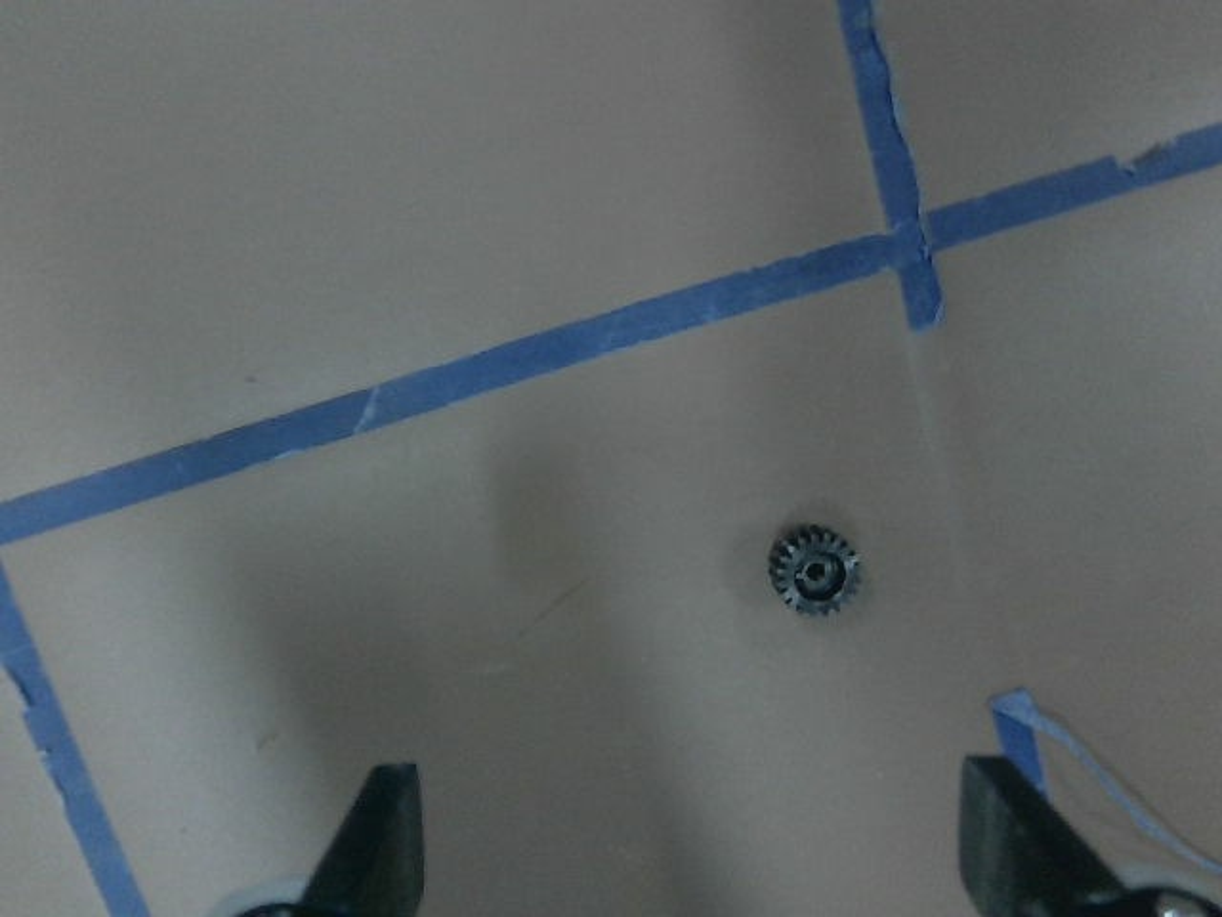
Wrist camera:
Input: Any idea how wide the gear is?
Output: 0.023 metres
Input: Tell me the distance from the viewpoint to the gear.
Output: 0.226 metres
